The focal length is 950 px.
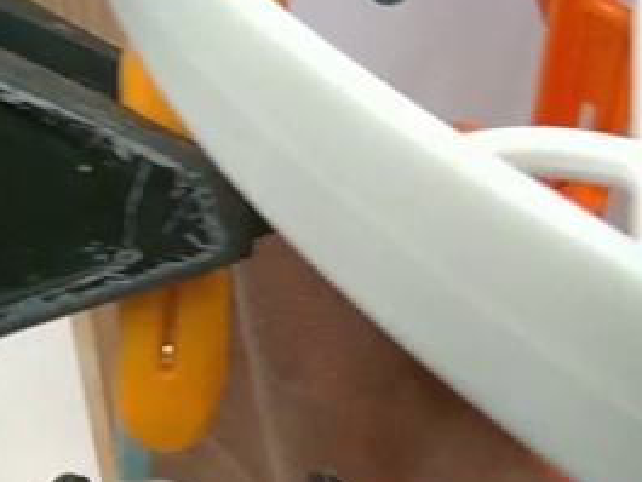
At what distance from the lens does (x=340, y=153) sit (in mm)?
94

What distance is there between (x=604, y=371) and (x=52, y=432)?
24.09 inches

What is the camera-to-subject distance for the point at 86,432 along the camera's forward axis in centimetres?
64.2

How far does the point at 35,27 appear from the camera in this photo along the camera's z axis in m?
0.148

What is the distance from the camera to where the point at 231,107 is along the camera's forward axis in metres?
0.102

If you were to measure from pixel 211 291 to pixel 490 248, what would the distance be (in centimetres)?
4.6

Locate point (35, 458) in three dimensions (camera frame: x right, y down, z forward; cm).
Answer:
(-19.5, 14.8, 62.1)

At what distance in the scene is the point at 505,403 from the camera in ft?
0.287

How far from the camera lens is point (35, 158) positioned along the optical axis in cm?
11.6

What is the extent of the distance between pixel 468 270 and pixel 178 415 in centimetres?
5.5

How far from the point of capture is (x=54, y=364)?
0.691m

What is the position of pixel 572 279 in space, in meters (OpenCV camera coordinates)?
(0.020, 0.003, 0.080)

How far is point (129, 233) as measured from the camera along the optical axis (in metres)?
0.116

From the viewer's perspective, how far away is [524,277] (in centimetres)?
8.3

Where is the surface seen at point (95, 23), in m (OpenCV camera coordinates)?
(-0.082, -0.078, 0.350)

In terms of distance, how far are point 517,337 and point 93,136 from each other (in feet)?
0.188

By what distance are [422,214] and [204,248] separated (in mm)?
35
